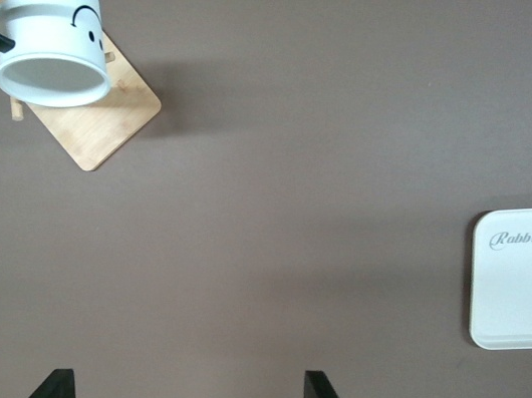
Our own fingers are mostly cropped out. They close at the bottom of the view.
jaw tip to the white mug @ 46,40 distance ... 29.1 cm.
